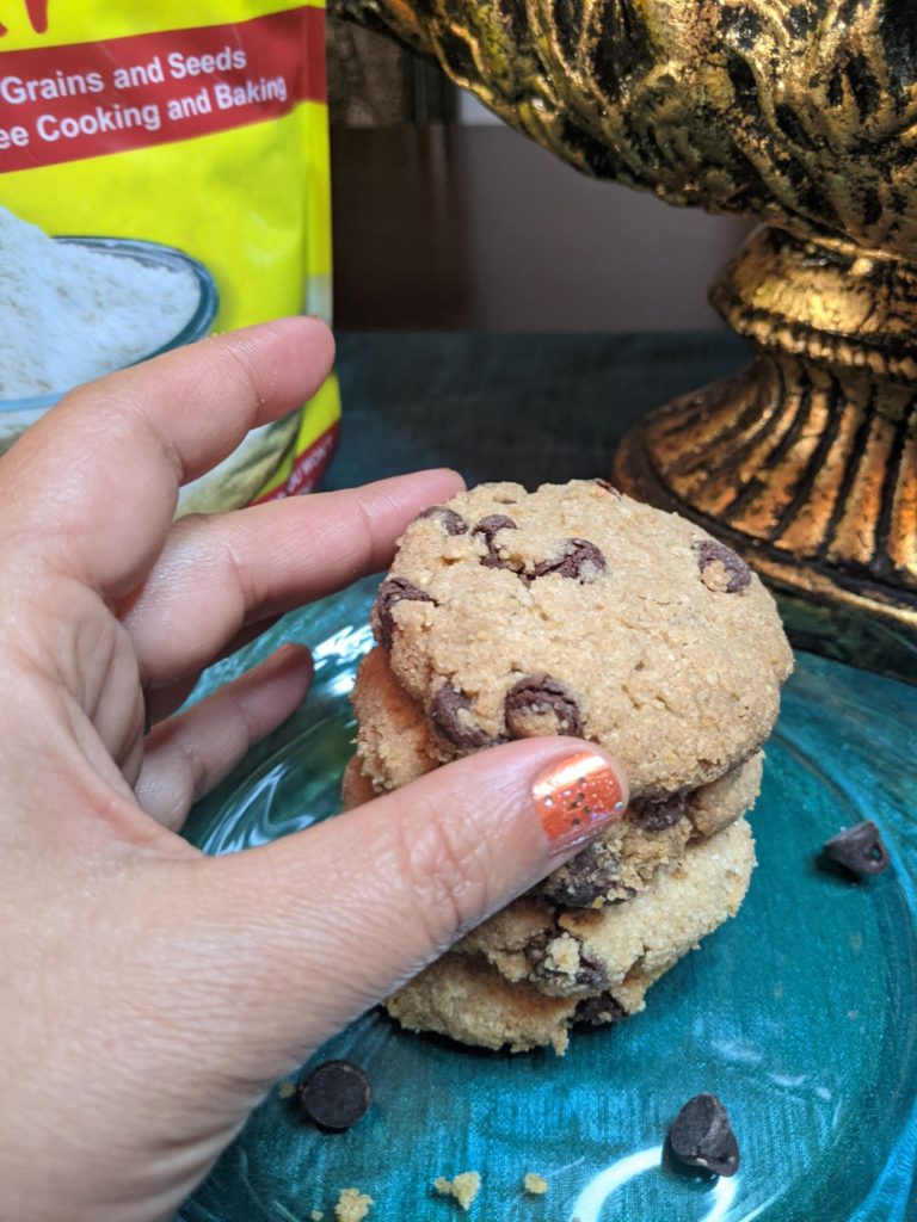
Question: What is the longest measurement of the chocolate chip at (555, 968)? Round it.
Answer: about 1 cm

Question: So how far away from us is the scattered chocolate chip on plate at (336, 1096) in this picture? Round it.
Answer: about 22 cm

